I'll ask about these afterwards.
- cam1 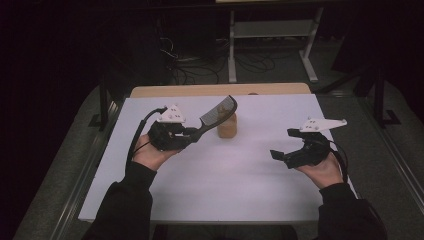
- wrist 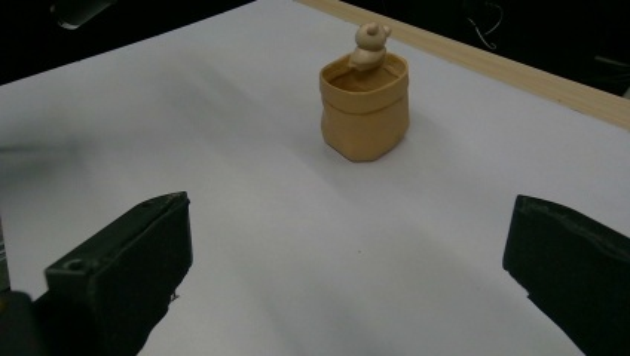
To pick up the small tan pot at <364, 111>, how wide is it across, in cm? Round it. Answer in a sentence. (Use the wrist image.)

For the small tan pot at <364, 111>, the width is 7 cm.

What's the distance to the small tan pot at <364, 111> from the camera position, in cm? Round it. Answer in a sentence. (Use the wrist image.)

The small tan pot at <364, 111> sits 26 cm from the camera.

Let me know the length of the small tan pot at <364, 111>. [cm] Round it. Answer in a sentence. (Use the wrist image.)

Lengthwise, the small tan pot at <364, 111> comes in at around 12 cm.

